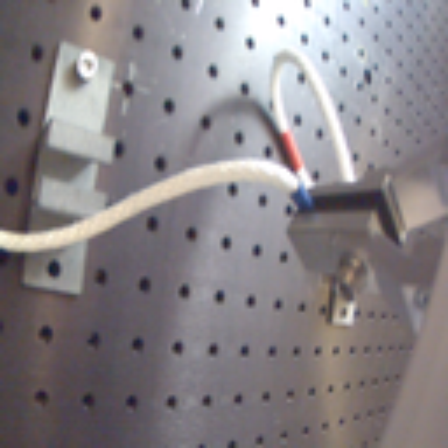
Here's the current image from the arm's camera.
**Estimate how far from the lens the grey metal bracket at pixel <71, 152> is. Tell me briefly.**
From the lens, the grey metal bracket at pixel <71, 152> is about 136 mm away.

